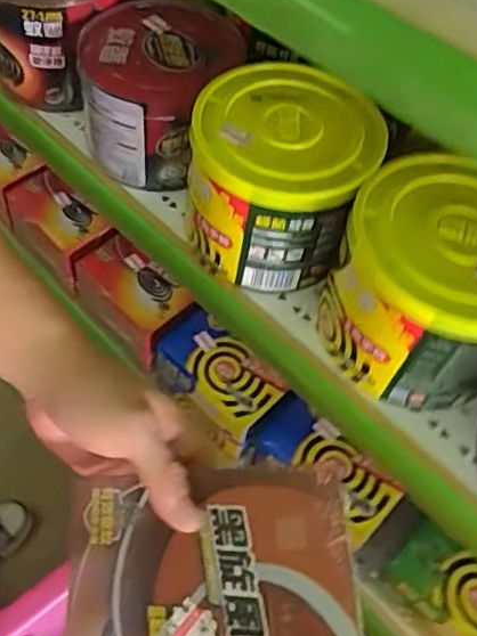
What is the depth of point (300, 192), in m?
0.450
